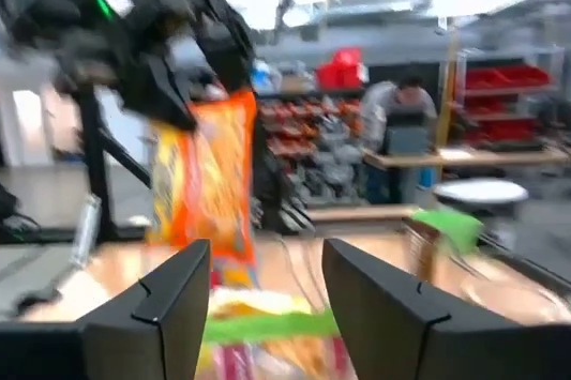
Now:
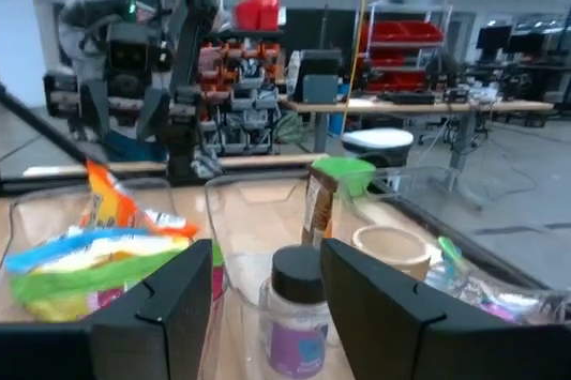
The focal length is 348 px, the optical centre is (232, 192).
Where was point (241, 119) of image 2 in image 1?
[324, 173]
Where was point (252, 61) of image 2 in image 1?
[333, 118]
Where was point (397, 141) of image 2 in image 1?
[504, 195]
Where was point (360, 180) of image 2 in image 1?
[465, 234]
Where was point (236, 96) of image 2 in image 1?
[318, 152]
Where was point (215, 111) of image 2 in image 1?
[297, 167]
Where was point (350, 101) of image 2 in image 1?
[443, 153]
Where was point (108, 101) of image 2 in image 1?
hidden
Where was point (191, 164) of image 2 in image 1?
[281, 216]
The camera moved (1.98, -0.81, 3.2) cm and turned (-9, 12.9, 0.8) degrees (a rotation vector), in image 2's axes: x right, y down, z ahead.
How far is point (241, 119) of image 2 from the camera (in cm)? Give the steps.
Match in image 1: (324, 173)
Lens distortion: small
With the camera's turn undone = (324, 173) rotated by (9, -12.9, -0.8) degrees = (244, 118)
Shift in x = 244 - 241 = 3 px, too small to triangulate
Estimated depth ≈ 232.2 cm
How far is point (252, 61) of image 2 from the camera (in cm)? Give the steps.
Match in image 1: (333, 118)
Lens distortion: small
With the camera's turn undone = (333, 118) rotated by (9, -12.9, -0.8) degrees = (253, 61)
Shift in x = 253 - 252 = 1 px, too small to triangulate
Estimated depth ≈ 217.7 cm
